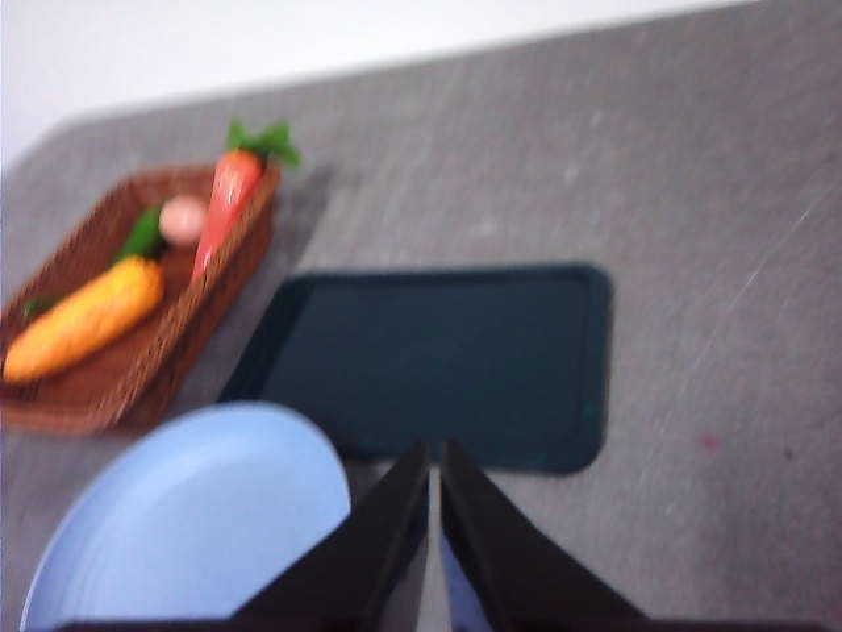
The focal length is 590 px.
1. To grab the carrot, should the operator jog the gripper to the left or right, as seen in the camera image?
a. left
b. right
a
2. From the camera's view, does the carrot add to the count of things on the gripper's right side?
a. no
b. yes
a
